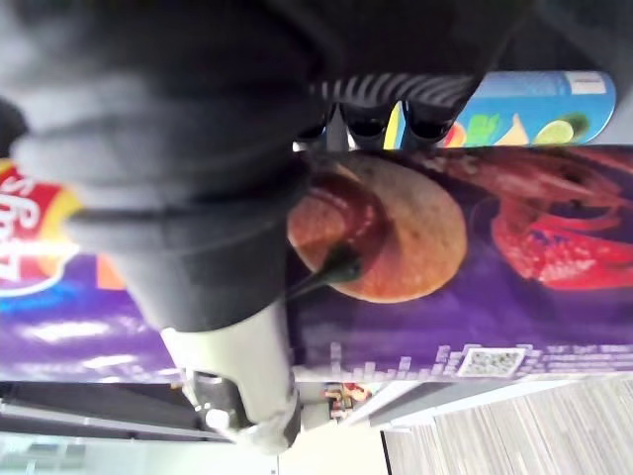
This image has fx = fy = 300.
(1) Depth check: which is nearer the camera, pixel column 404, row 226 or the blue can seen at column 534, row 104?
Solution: Pixel column 404, row 226 is in front.
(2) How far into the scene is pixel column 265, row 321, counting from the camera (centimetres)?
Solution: Pixel column 265, row 321 sits about 6.9 cm away.
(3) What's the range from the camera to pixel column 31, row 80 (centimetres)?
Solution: 4.0 cm from the camera.
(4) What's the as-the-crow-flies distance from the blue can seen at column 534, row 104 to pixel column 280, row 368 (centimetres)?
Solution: It's about 27.6 cm.
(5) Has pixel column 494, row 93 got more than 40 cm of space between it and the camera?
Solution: No
